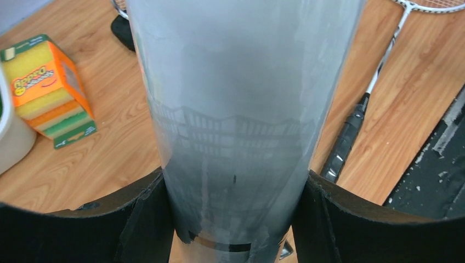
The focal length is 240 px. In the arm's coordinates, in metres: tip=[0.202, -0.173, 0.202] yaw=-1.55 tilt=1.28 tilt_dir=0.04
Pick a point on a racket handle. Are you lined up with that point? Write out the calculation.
Racket handle: pixel (334, 163)
Where the gripper would land if lowered straight down: (234, 161)
Error right in the picture ≈ 0.124 m
Error up in the picture ≈ 0.045 m
Picture right, in the arm's axes = (cos(yaw), sin(yaw)) = (cos(-1.55), sin(-1.55)) = (0.021, -1.000)
Picture up, in the arm's axes = (-sin(yaw), cos(yaw)) = (1.000, 0.021)
Move = error right * picture right + error up * picture up = 0.124 * (0.021, -1.000) + 0.045 * (1.000, 0.021) = (0.048, -0.123) m
Goal = tip + move = (0.202, -0.173) + (0.048, -0.123) = (0.250, -0.296) m
Distance to move = sqrt(0.048^2 + (-0.123)^2) = 0.132 m
Lined up (within 0.02 m)? 0.132 >= 0.02, so no
